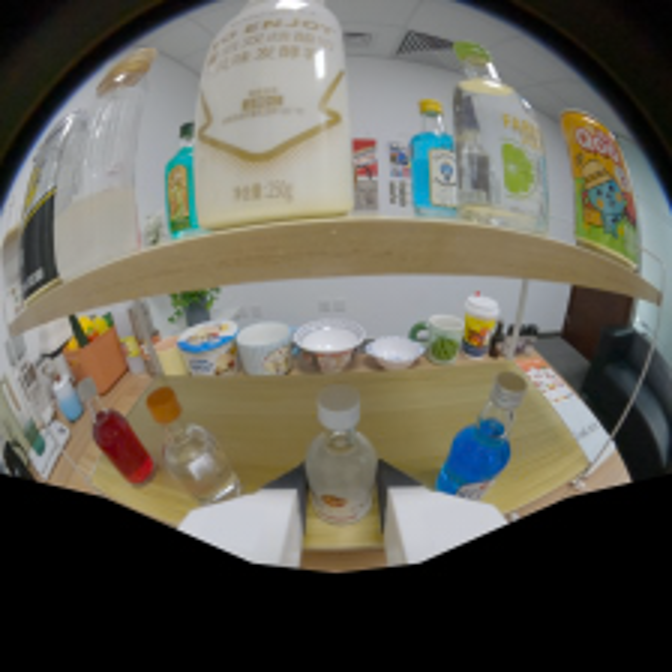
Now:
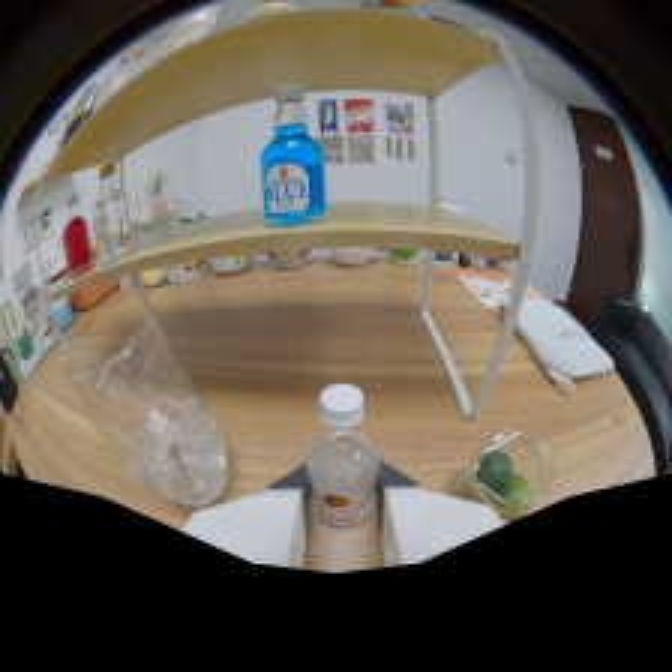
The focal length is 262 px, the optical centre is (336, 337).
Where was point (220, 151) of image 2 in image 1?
hidden
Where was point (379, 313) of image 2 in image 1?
hidden
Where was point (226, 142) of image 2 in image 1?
hidden
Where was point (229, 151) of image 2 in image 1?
hidden
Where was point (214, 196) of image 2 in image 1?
hidden
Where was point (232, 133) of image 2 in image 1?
hidden
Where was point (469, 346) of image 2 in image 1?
hidden
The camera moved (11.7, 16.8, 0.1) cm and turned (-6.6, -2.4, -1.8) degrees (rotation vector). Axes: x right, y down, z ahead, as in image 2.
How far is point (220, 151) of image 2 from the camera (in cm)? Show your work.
In image 1: hidden, so can't triangulate
Depth ≈ 147.0 cm
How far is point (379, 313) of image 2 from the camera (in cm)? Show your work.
In image 1: hidden, so can't triangulate
Depth ≈ 38.1 cm
